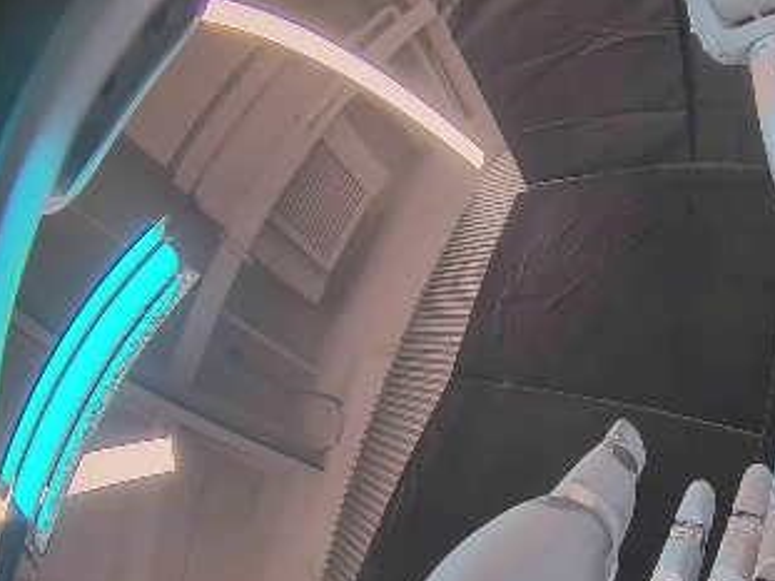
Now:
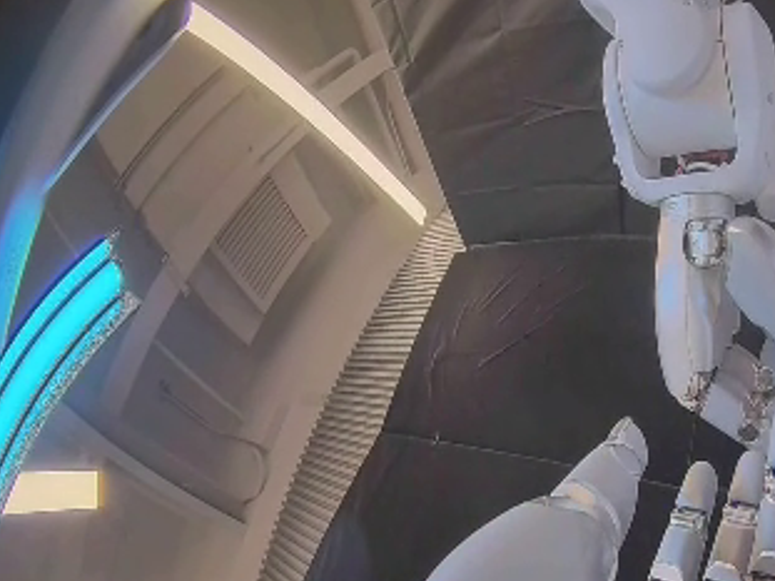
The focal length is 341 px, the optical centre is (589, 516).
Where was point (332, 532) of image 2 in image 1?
[407, 476]
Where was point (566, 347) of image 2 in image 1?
[639, 283]
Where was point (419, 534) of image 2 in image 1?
[492, 476]
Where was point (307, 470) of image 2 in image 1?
[381, 417]
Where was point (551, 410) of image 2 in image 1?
[625, 348]
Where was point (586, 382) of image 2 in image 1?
[661, 319]
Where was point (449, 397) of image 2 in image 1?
[519, 339]
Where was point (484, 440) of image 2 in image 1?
[556, 380]
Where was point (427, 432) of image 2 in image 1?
[497, 374]
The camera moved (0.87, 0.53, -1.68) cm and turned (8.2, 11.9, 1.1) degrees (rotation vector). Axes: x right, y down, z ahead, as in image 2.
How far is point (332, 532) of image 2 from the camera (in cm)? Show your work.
In image 1: (407, 476)
Lens distortion: too large to triangulate
Depth ≈ 95.4 cm
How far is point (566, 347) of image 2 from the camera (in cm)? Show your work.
In image 1: (639, 283)
Lens distortion: too large to triangulate
Depth ≈ 88.7 cm
